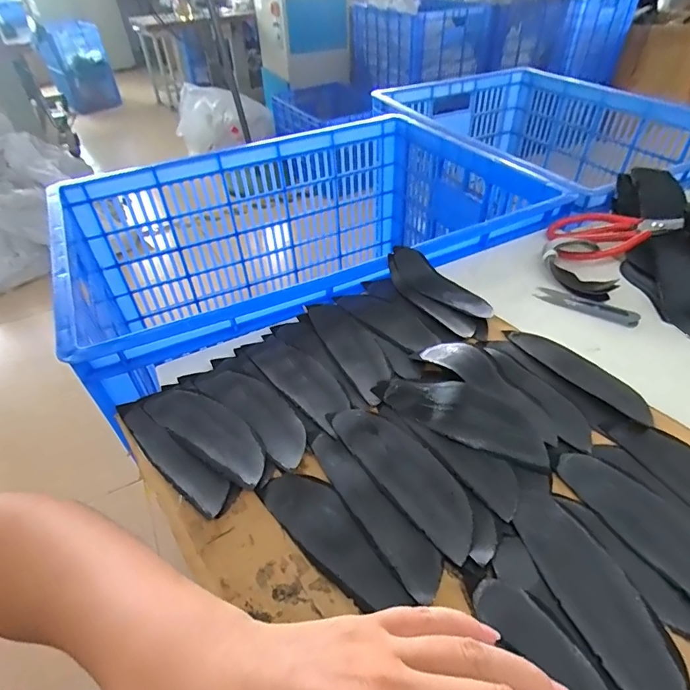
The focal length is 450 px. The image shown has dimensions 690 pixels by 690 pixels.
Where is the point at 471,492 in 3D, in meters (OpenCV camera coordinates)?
(0.090, 0.105, 0.319)

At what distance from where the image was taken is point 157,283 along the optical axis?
2.882ft

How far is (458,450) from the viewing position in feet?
1.134

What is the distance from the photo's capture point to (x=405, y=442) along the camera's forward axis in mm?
355

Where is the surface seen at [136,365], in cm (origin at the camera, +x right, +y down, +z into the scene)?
(-20.9, 2.1, 44.9)

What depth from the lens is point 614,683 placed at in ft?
0.781

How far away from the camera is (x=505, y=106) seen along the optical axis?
122.9 centimetres

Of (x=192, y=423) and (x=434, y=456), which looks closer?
(x=434, y=456)

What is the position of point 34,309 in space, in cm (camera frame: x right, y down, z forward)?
(-129.0, -14.7, 186.0)

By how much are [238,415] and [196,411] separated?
4.0cm

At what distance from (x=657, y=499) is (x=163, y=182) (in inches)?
31.80

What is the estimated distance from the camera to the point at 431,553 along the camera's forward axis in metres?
0.294

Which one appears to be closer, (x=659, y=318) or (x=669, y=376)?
(x=669, y=376)

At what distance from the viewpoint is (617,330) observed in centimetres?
45.3

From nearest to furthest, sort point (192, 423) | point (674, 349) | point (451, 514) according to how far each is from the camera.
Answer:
point (451, 514), point (192, 423), point (674, 349)

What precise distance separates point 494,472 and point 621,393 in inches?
5.84

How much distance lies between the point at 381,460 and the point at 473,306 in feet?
0.717

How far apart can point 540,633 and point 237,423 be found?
10.03 inches

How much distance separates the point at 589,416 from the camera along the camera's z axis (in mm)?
367

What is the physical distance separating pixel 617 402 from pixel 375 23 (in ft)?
8.420

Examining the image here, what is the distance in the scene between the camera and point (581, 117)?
3.474ft

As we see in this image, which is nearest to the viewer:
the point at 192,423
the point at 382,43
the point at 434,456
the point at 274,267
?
the point at 434,456

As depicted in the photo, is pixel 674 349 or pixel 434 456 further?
pixel 674 349
